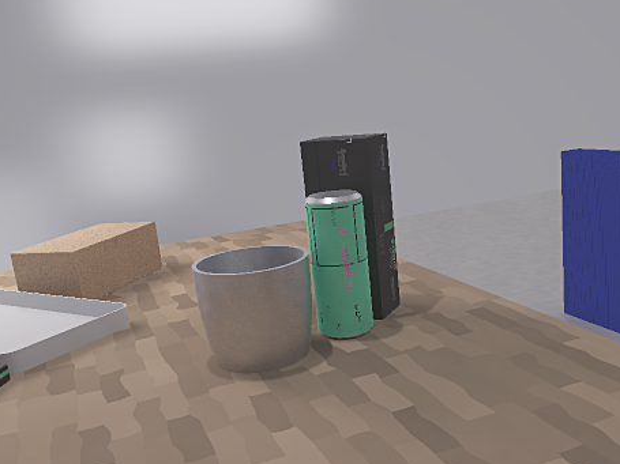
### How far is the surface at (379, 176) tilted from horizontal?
90 degrees

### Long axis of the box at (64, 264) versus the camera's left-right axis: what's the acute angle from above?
70 degrees

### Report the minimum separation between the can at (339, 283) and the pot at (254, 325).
8 mm

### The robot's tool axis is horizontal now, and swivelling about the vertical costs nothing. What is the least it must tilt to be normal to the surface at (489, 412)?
90 degrees

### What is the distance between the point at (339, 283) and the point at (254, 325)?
95 mm

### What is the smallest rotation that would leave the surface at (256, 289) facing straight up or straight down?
89 degrees

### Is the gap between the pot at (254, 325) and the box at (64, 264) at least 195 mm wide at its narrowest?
Yes

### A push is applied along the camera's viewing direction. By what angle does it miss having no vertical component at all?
11 degrees

